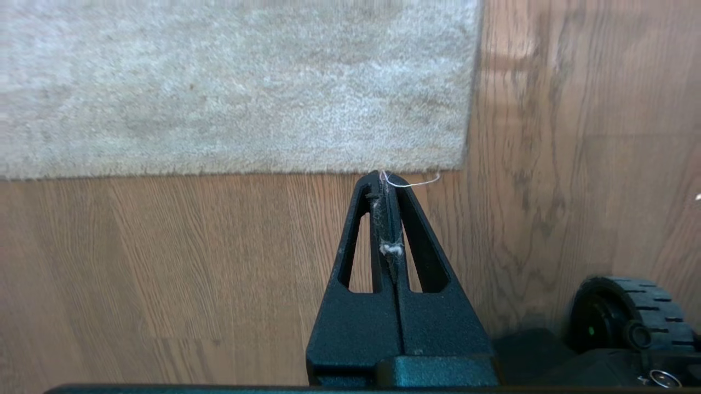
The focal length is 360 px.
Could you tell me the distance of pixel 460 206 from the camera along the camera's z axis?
1.588 ft

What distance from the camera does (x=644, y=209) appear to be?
472mm

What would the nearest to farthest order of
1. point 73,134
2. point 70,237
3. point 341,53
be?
point 341,53
point 73,134
point 70,237

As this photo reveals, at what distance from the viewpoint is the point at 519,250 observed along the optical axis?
1.650 ft

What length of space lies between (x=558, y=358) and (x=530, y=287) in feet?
0.336

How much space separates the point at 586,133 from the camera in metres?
0.442

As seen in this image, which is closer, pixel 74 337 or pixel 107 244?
pixel 107 244

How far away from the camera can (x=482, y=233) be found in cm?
49.6

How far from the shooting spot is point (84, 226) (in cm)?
52.2

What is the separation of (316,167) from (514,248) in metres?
0.298

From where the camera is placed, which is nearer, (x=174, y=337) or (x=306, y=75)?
(x=306, y=75)

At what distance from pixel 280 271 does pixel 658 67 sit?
0.544 meters

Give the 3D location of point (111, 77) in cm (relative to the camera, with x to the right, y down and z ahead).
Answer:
(-29.6, -15.9, 43.6)

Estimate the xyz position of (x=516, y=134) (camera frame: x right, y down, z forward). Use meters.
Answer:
(0.207, -0.089, 0.446)

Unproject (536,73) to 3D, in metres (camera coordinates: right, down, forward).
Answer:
(0.219, -0.158, 0.420)

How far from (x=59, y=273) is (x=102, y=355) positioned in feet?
0.530

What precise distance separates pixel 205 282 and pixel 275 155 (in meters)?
0.239

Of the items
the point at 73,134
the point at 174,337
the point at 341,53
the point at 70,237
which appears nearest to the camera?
the point at 341,53

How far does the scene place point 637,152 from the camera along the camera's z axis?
0.447 metres

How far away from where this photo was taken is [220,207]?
1.642 feet

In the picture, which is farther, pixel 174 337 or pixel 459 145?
pixel 174 337

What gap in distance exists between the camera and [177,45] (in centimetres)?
41.8

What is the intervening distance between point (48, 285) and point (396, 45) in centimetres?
63.5
